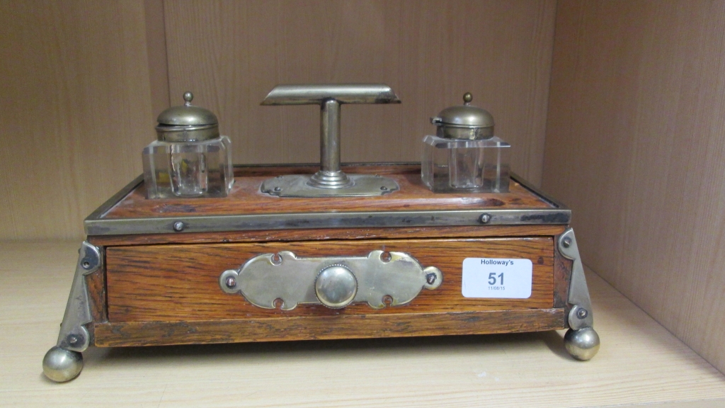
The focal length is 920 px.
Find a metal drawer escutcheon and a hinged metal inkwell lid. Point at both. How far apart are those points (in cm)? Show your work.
Metal drawer escutcheon: at (330, 280), depth ≈ 54.5 cm
Hinged metal inkwell lid: at (187, 122), depth ≈ 58.3 cm
Gap in the image plane ≈ 13.3 cm
Depth gap = 58.3 - 54.5 = 3.8 cm
Distance = √(gap in the image plane² + depth gap²) = √(13.3² + 3.8²) = 13.8 cm
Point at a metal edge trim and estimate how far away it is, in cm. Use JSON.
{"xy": [323, 219], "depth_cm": 54.8}
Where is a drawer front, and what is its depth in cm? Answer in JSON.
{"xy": [204, 265], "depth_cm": 54.8}
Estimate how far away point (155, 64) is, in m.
0.737
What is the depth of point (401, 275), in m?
0.556
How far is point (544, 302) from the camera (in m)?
0.570
